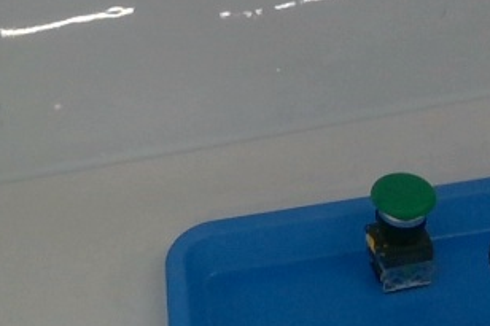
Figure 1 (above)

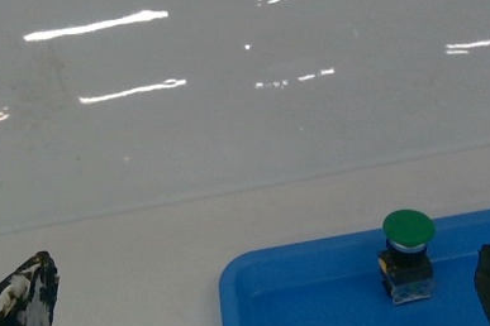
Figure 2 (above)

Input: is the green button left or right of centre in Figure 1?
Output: right
